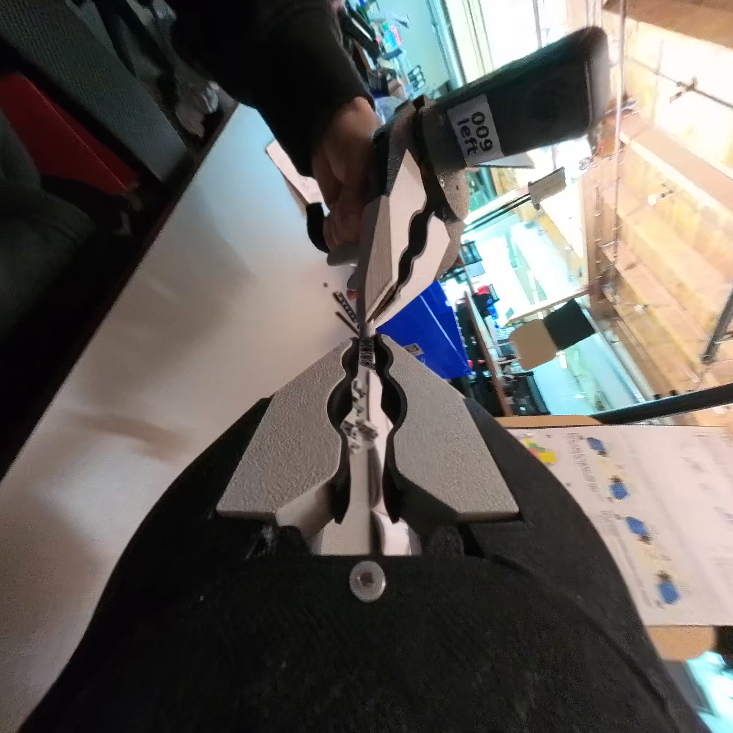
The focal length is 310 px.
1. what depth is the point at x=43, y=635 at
Depth: 12.0 cm.
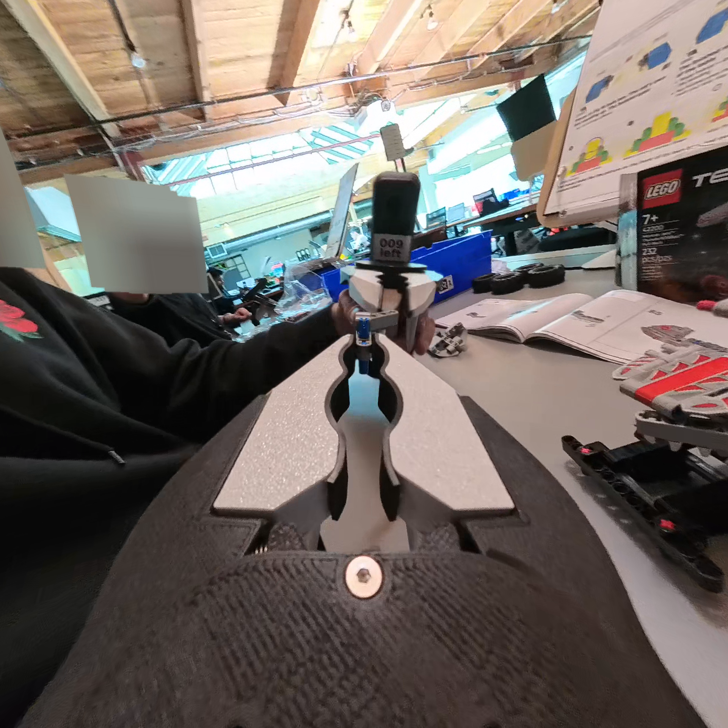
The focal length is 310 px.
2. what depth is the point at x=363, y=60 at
Depth: 460.1 cm.
